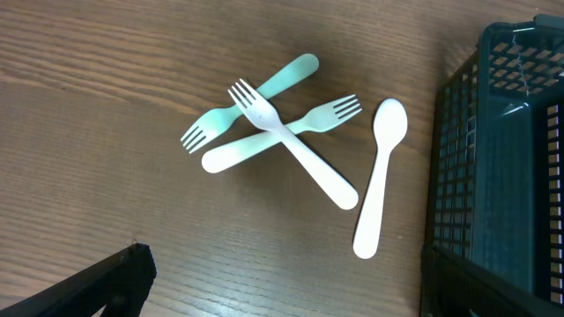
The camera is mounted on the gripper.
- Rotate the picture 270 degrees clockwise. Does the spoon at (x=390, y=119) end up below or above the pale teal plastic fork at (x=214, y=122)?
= above
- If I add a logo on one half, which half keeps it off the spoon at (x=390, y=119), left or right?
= left
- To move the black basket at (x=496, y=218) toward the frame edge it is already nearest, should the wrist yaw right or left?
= left
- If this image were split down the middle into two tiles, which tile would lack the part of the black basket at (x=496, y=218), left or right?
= left
